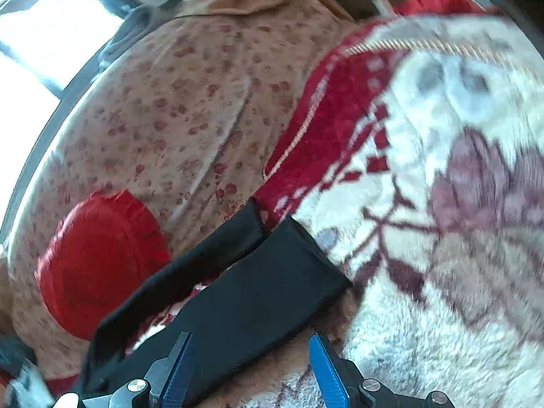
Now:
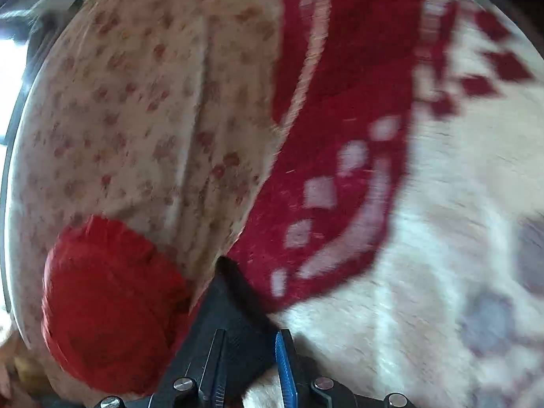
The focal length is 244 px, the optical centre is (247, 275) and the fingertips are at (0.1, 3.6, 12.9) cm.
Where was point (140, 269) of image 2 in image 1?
[143, 241]
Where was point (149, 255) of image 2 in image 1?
[153, 233]
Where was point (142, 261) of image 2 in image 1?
[147, 236]
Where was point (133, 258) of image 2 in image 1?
[141, 231]
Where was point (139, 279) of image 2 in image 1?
[139, 247]
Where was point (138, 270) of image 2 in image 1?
[141, 241]
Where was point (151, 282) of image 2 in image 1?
[147, 252]
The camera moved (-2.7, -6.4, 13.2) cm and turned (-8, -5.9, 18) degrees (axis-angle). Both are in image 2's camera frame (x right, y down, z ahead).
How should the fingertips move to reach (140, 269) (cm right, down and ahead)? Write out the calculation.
Same point in image 1: (143, 241)
Lens distortion: small
With the camera's turn undone = (143, 241) rotated by (8, 5.9, -18) degrees = (159, 238)
Parallax in y = 238 − 269 = -31 px
Pixels from centre = 238 − 275 = -37 px
Depth = (focal length × move down − pixels from centre × move ahead) ÷ parallax = (244 × (-6.4) − (-37) × 13.2) ÷ (-31) = (-1561.6 − (-488.4)) ÷ (-31) = -1073.2 ÷ (-31) = 34.6 cm
Right of the camera ≈ -16.4 cm
Down from the camera ≈ -0.8 cm
From the fingertips = (right, down, depth) − fingertips = (-16.4, -0.8, 34.6) − (0.1, 3.6, 12.9) = (-16.5, -4.4, 21.7) cm
Between the fingers? no
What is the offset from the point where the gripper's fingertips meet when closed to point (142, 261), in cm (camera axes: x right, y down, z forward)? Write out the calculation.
Same point in image 1: (147, 236)
Lens distortion: small
With the camera's turn undone = (147, 236) rotated by (8, 5.9, -18) degrees = (161, 232)
Parallax in y = 232 − 261 = -29 px
Pixels from centre = 232 − 275 = -43 px
Depth = (focal length × move down − pixels from centre × move ahead) ÷ parallax = (244 × (-6.4) − (-43) × 13.2) ÷ (-29) = (-1561.6 − (-567.6)) ÷ (-29) = -994 ÷ (-29) = 34.3 cm
Right of the camera ≈ -15.8 cm
Down from the camera ≈ -2.1 cm
From the fingertips = (right, down, depth) − fingertips = (-15.8, -2.1, 34.3) − (0.1, 3.6, 12.9) = (-15.9, -5.7, 21.4) cm
Between the fingers? no
